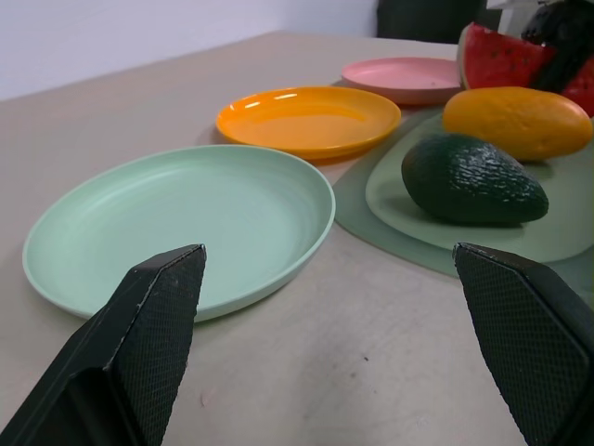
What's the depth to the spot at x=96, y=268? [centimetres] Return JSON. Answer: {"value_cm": 22.0}
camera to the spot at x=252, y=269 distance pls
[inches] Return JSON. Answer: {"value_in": 8.3}
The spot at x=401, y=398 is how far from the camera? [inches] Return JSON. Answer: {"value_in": 5.9}
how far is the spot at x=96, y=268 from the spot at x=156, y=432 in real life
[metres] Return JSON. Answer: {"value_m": 0.179}
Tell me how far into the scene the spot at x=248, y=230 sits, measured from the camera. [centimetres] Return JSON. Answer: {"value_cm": 24.5}
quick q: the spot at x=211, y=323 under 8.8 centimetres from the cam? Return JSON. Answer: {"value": false}
